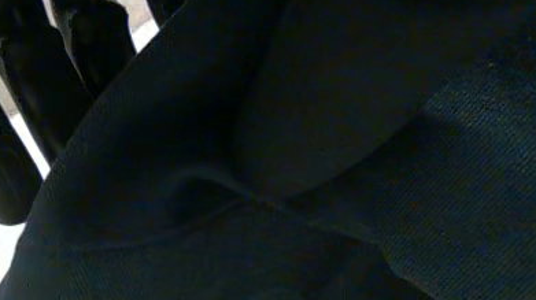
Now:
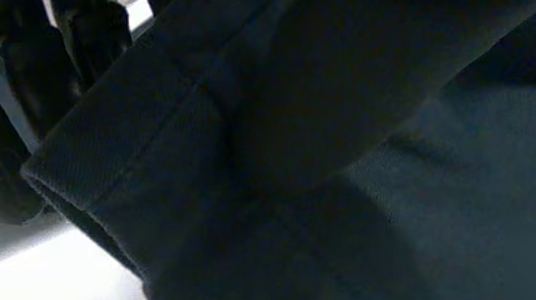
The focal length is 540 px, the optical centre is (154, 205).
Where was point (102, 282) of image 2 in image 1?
out of view
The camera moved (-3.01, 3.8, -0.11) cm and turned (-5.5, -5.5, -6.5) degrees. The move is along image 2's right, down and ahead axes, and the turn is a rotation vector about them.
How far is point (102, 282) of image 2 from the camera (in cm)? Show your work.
Match in image 1: out of view, so can't triangulate
Estimated depth ~ 24.8 cm
